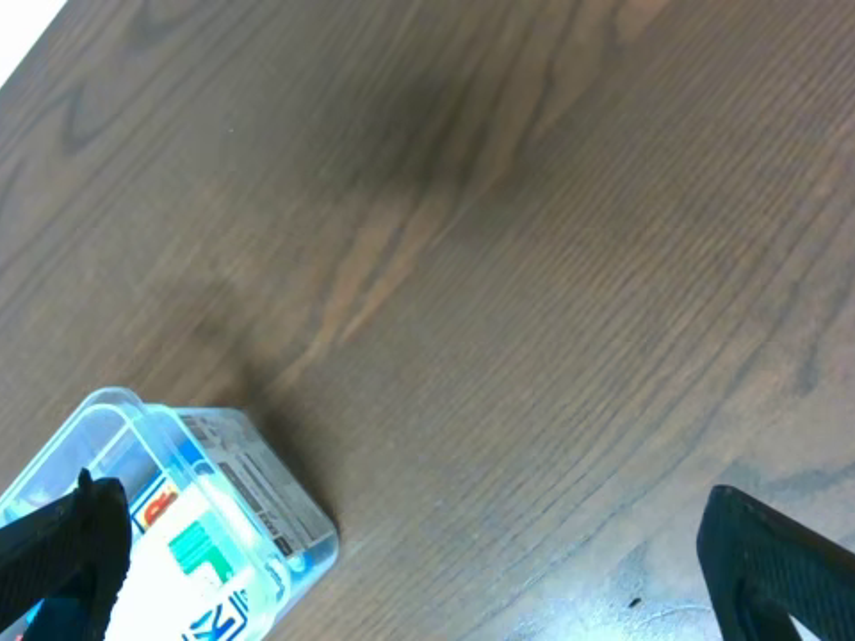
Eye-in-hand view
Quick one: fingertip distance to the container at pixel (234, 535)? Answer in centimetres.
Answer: 21.1 cm
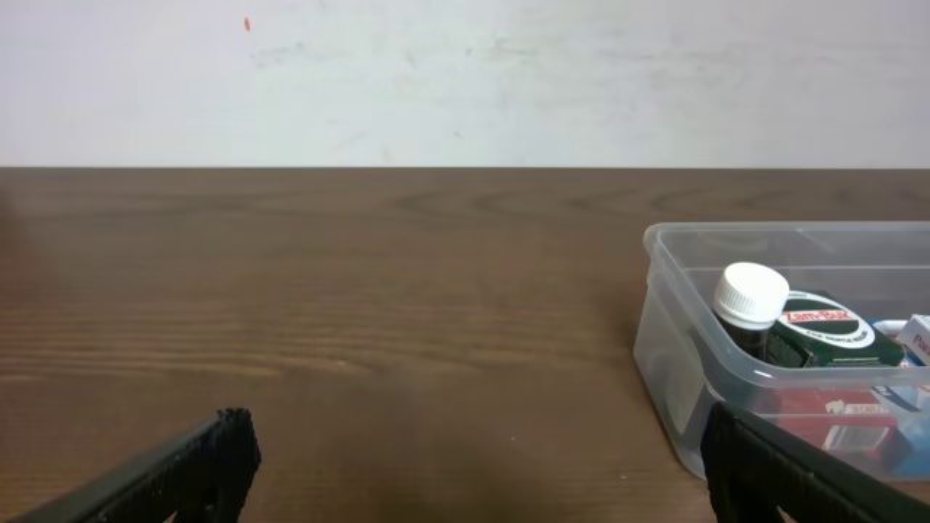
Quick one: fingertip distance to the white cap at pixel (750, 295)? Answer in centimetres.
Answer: 18.6 cm
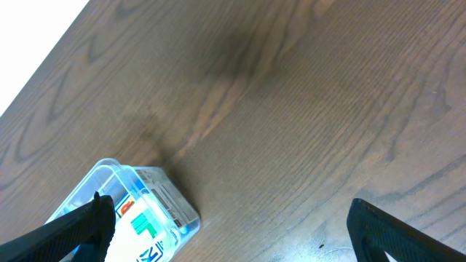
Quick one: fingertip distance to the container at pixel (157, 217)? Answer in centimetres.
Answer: 20.6 cm
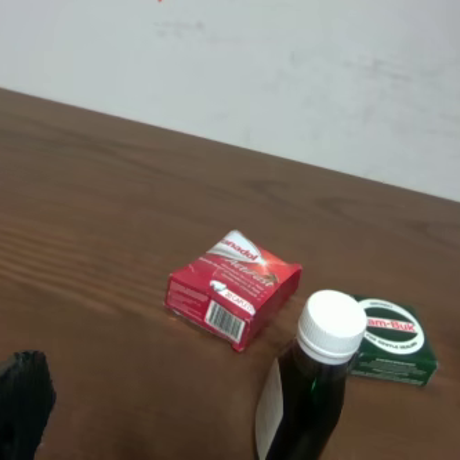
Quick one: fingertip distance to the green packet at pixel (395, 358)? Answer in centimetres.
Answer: 25.1 cm
